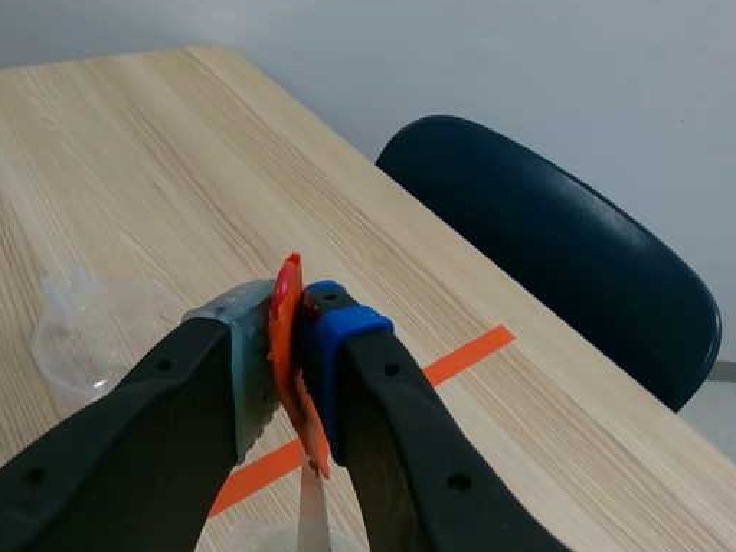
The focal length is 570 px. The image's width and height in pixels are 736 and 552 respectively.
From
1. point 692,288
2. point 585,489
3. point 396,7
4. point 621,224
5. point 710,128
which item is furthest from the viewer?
point 710,128

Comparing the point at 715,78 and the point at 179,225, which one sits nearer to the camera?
the point at 179,225

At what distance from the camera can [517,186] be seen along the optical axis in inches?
25.06

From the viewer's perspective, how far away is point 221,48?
0.868 m

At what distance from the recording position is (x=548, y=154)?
1.038 metres

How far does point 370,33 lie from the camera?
0.875 meters

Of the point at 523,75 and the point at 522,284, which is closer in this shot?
the point at 522,284

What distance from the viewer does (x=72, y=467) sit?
0.061m

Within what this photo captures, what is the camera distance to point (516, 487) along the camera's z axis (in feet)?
1.389

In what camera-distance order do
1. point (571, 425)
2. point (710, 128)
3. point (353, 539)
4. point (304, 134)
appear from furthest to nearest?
1. point (710, 128)
2. point (304, 134)
3. point (571, 425)
4. point (353, 539)

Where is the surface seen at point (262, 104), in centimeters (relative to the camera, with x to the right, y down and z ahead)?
(-14.3, -23.2, 76.4)

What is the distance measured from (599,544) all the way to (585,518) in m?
0.020

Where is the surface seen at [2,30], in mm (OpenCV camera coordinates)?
(-551, -369, 827)

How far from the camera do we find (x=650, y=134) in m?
1.021

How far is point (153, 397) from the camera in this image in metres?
0.076

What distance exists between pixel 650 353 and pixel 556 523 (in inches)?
8.40

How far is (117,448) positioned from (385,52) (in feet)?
2.991

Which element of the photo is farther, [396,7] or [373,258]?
[396,7]

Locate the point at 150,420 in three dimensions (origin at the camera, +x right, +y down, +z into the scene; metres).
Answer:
(-0.029, 0.019, 0.073)

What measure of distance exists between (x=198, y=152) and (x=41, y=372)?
13.01 inches

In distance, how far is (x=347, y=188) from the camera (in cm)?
66.1

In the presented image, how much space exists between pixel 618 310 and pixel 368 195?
0.295 m

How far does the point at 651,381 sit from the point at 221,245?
43.1 centimetres
